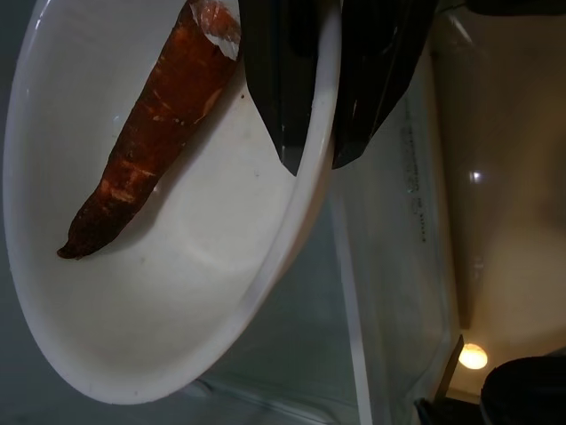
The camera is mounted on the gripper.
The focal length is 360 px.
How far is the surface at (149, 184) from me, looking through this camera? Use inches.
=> 5.4 in.
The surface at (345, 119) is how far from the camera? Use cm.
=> 7.1 cm.
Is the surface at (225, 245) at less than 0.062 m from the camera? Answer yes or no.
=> No.
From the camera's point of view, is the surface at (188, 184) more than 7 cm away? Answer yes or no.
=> Yes.
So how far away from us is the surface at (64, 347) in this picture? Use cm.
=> 12.4 cm.
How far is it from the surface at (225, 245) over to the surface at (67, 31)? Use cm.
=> 11.9 cm.
